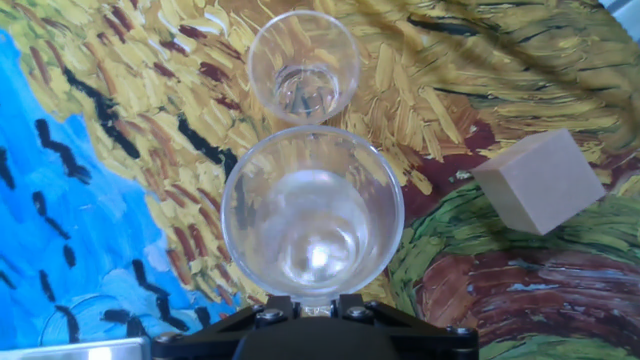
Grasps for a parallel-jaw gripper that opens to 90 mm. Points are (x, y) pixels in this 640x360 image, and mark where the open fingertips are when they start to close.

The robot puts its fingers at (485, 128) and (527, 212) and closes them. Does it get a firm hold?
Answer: No

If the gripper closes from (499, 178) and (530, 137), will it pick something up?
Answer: No

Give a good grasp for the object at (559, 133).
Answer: [[521, 236], [548, 127]]

